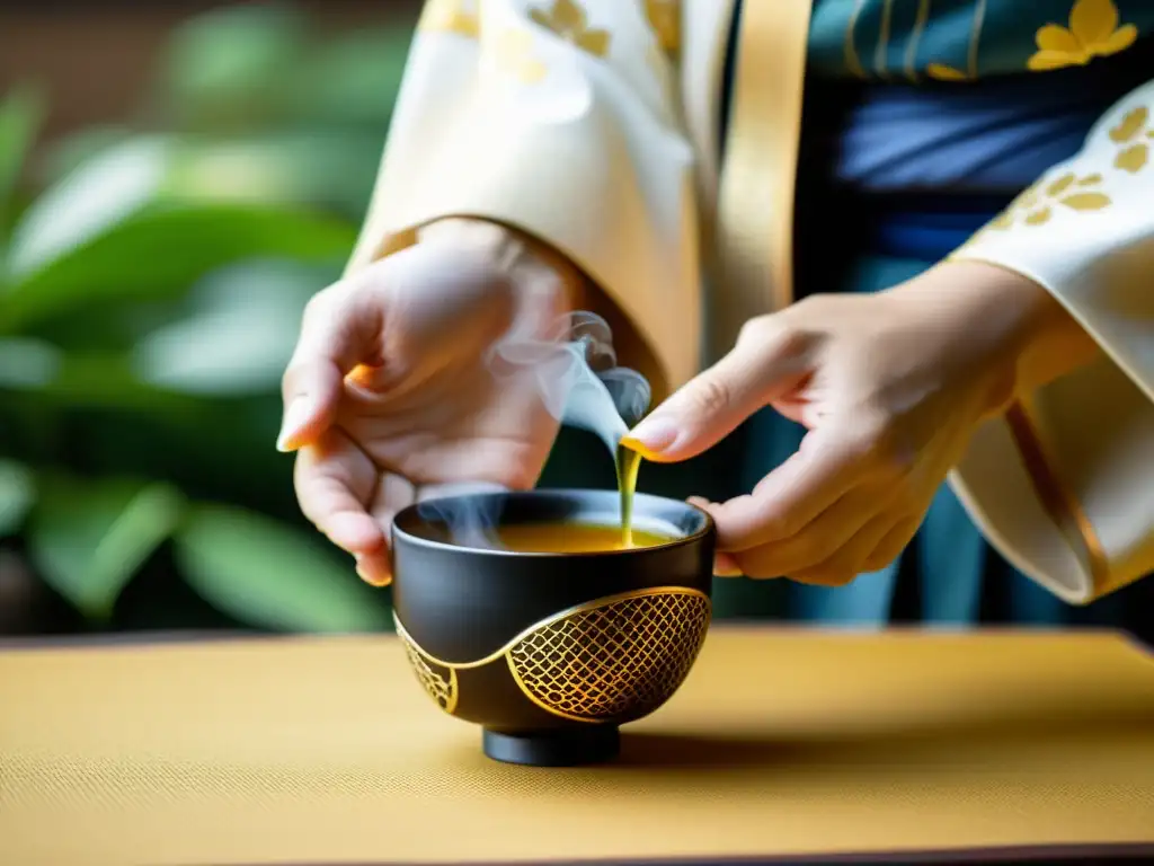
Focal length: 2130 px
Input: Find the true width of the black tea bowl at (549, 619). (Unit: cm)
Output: 9.7 centimeters.
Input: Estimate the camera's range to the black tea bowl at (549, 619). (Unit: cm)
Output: 64.3 centimeters.
